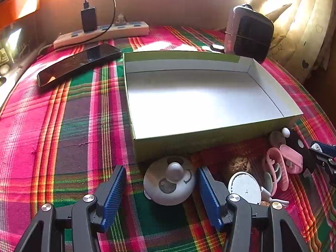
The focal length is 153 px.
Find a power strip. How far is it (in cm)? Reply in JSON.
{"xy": [101, 34], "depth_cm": 30.1}
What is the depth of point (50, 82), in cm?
18.4
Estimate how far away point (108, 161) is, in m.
0.13
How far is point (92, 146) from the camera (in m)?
0.14
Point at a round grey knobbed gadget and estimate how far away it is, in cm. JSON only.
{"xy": [169, 184], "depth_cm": 10.6}
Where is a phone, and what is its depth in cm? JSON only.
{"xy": [79, 64], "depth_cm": 21.4}
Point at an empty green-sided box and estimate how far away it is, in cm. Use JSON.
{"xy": [200, 99], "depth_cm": 19.0}
